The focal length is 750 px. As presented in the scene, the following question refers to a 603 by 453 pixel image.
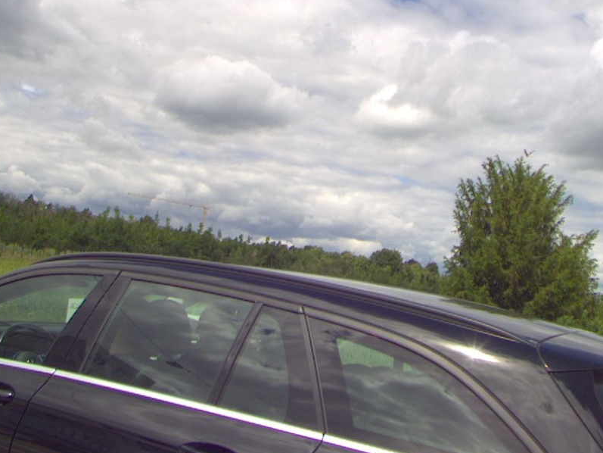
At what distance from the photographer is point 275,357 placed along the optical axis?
3.66 m

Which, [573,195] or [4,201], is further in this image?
[4,201]

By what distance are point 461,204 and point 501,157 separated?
1.27m

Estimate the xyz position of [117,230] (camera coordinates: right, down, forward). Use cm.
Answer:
(-1808, 42, 7317)

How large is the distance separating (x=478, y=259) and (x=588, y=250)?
2.33 meters

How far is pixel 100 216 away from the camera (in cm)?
7542

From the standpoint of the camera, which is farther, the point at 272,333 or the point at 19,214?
the point at 19,214

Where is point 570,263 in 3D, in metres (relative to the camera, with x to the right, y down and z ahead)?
(5.69, 0.78, 15.96)

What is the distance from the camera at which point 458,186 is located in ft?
54.5

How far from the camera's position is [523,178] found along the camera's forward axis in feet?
53.5

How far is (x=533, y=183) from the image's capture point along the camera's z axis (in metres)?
15.9

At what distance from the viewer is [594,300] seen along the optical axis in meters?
19.1

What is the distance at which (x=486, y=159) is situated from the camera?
53.6 ft

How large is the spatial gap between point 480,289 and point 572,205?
9.13ft

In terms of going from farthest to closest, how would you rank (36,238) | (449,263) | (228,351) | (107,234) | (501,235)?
(107,234) → (36,238) → (449,263) → (501,235) → (228,351)

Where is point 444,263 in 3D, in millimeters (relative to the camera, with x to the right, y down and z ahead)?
(3159, 794, 16587)

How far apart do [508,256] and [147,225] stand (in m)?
64.1

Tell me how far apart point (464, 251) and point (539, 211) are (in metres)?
1.82

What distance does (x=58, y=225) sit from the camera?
7110 cm

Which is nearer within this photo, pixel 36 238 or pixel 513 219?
pixel 513 219

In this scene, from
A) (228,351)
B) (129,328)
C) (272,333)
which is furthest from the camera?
(228,351)

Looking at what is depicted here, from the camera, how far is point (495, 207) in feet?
52.2

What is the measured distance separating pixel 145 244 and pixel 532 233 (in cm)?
6454
